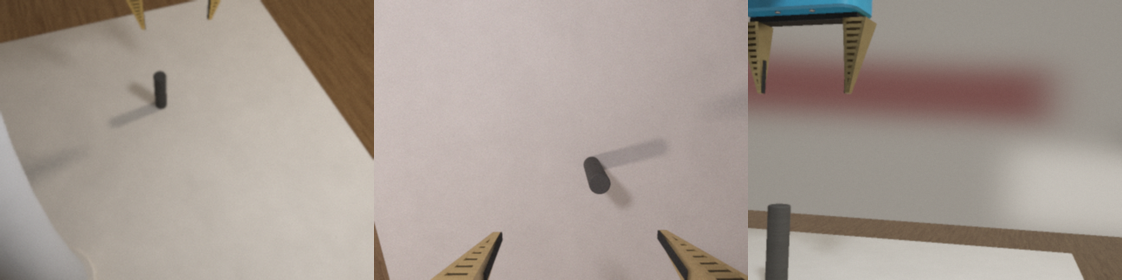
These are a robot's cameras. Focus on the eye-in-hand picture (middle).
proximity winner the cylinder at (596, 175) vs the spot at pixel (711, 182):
The cylinder at (596, 175).
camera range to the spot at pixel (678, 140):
30.7 cm.
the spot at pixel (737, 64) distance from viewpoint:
29.3 cm.
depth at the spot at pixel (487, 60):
29.7 cm.
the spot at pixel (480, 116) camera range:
30.7 cm.
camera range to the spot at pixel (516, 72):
29.9 cm.
